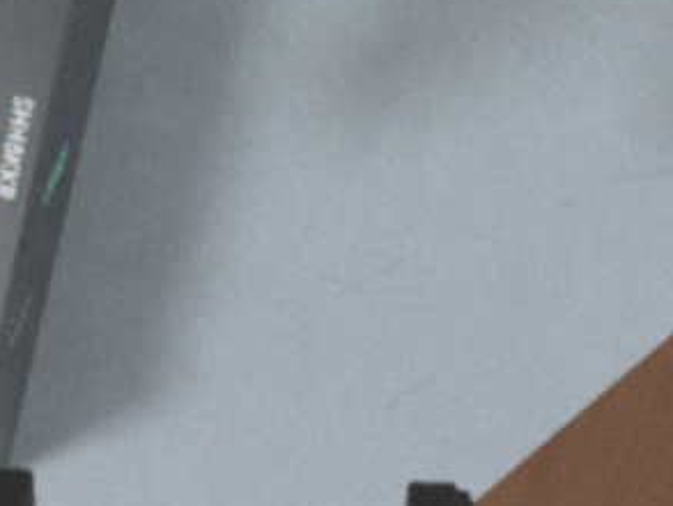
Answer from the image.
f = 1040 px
**Question:** Is the gap between the camera and pixel (256, 134) smaller than 600mm? Write 1 for yes and 0 for no.
**Answer:** 1

**Question:** How far away does pixel (99, 254) sit from the point where this was shot?
**Answer:** That's 239mm.

**Question:** Measure the straight-line distance from pixel (302, 325) to pixel (99, 254).
**Answer:** The distance is about 51mm.

**Question:** Distance of pixel (302, 325) from the lens?
**Answer:** 251mm, roughly.

